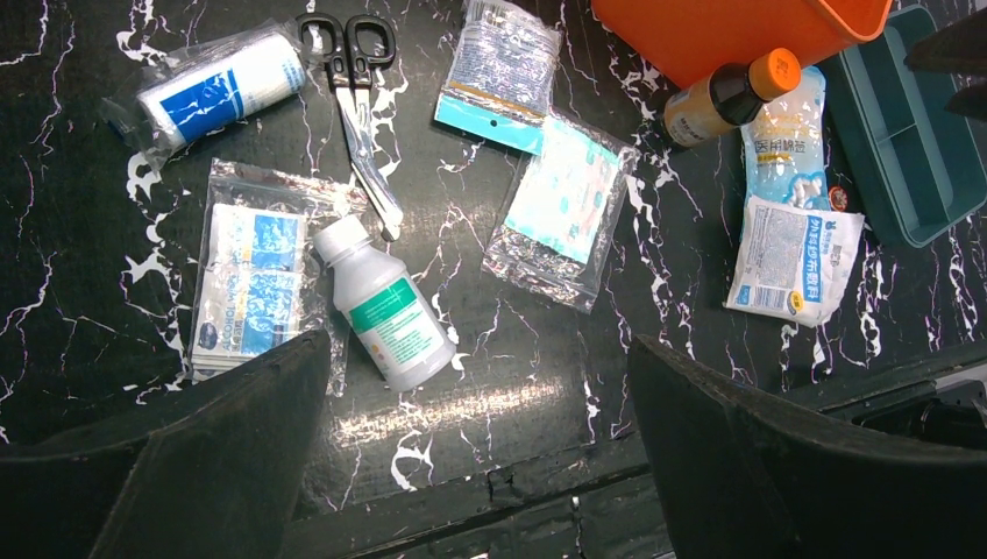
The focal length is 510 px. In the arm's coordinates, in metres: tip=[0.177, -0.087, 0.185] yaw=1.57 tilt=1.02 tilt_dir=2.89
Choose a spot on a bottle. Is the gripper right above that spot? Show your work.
Bottle: at (378, 299)
Spot straight below the gripper: (388, 338)
Error right in the image ~ -0.005 m
Error up in the image ~ 0.020 m
Image right, in the arm's axes = (cos(yaw), sin(yaw)) = (cos(1.57), sin(1.57)) = (0.001, 1.000)
Image up, in the arm's axes = (-sin(yaw), cos(yaw)) = (-1.000, 0.001)
Move = error right * image right + error up * image up = -0.005 * (0.001, 1.000) + 0.020 * (-1.000, 0.001) = (-0.020, -0.005) m
Target = tip + move = (0.177, -0.087) + (-0.020, -0.005) = (0.157, -0.092) m
Length of the move = sqrt((-0.020)**2 + (-0.005)**2) = 0.021 m
Lined up (within 0.02 m)? 0.021 >= 0.02, so no
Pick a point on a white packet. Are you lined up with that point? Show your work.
White packet: at (796, 256)
Spot straight below the gripper: (388, 338)
Error right in the image ~ 0.333 m
Error up in the image ~ 0.063 m
Image right, in the arm's axes = (cos(yaw), sin(yaw)) = (cos(1.57), sin(1.57)) = (0.001, 1.000)
Image up, in the arm's axes = (-sin(yaw), cos(yaw)) = (-1.000, 0.001)
Move = error right * image right + error up * image up = 0.333 * (0.001, 1.000) + 0.063 * (-1.000, 0.001) = (-0.063, 0.333) m
Target = tip + move = (0.177, -0.087) + (-0.063, 0.333) = (0.114, 0.246) m
Length of the move = sqrt((-0.063)**2 + 0.333**2) = 0.339 m
Lined up (within 0.02 m)? 0.339 >= 0.02, so no
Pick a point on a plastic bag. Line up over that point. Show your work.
Plastic bag: at (553, 232)
Spot straight below the gripper: (388, 338)
Error right in the image ~ 0.123 m
Error up in the image ~ 0.073 m
Image right, in the arm's axes = (cos(yaw), sin(yaw)) = (cos(1.57), sin(1.57)) = (0.001, 1.000)
Image up, in the arm's axes = (-sin(yaw), cos(yaw)) = (-1.000, 0.001)
Move = error right * image right + error up * image up = 0.123 * (0.001, 1.000) + 0.073 * (-1.000, 0.001) = (-0.073, 0.123) m
Target = tip + move = (0.177, -0.087) + (-0.073, 0.123) = (0.104, 0.036) m
Length of the move = sqrt((-0.073)**2 + 0.123**2) = 0.143 m
Lined up already (within 0.02 m)? 0.143 >= 0.02, so no
